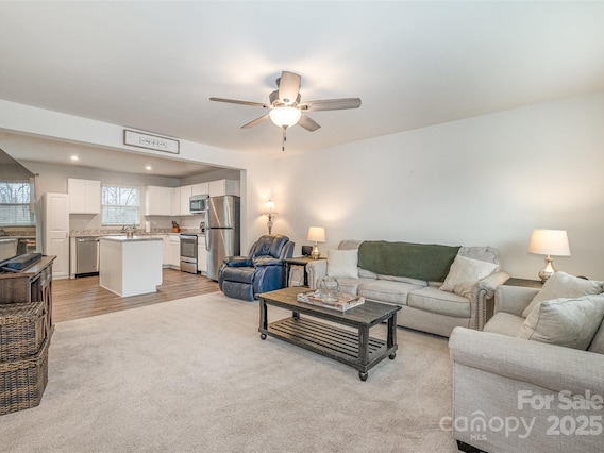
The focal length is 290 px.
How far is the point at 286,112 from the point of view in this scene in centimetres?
251

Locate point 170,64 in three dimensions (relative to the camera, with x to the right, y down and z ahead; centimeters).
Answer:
(-108, -133, 237)

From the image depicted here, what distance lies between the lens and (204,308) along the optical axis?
3.97m

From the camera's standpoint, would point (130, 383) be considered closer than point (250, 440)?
No

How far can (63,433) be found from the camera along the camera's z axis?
5.21 feet

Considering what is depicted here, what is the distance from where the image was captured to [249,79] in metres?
2.63

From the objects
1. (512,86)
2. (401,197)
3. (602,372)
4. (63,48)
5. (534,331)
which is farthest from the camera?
(401,197)

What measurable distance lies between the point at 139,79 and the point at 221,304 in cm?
296

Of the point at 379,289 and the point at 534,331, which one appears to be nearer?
the point at 534,331

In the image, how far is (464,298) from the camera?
302cm

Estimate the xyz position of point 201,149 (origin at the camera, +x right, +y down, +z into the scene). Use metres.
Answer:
(-1.68, -1.28, 4.80)

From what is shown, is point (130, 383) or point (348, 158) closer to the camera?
point (130, 383)

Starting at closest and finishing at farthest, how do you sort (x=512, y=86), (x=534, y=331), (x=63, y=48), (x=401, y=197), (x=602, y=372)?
(x=602, y=372)
(x=534, y=331)
(x=63, y=48)
(x=512, y=86)
(x=401, y=197)

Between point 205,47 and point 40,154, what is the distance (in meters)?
5.17

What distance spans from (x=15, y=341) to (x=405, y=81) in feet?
11.8

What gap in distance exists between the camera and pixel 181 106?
127 inches

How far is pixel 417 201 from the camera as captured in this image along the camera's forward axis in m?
4.20

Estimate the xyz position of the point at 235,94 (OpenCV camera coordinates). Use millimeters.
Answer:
(-673, -1330, 2923)

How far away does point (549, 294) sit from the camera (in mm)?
2128

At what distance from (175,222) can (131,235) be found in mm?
3271

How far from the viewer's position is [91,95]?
288cm

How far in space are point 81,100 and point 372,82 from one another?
3.00m

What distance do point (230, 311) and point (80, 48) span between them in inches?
123
